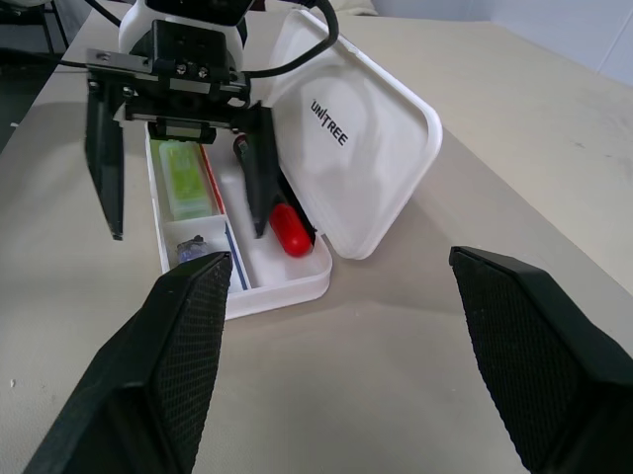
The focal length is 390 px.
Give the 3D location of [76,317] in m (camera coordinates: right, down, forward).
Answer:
(-0.119, 0.041, 0.197)

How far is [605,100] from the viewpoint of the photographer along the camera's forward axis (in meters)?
0.525

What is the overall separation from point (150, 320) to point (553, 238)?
304mm

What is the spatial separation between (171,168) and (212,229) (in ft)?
0.205

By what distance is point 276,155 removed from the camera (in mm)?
229

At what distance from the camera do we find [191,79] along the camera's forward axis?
0.574ft

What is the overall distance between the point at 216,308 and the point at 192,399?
0.023m

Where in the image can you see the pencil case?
[288, 280]

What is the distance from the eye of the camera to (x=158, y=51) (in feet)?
0.559

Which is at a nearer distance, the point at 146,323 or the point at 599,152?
the point at 146,323

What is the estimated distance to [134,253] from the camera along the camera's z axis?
234mm

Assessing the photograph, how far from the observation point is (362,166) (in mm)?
208

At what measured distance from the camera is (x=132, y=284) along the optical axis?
0.713ft

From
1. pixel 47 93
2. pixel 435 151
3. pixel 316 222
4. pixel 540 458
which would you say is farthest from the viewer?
pixel 47 93

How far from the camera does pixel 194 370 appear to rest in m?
0.071

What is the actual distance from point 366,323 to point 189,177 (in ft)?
0.474

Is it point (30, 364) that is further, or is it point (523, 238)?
point (523, 238)

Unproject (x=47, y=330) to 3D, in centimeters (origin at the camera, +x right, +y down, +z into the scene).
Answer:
(-12.9, 4.6, 19.0)
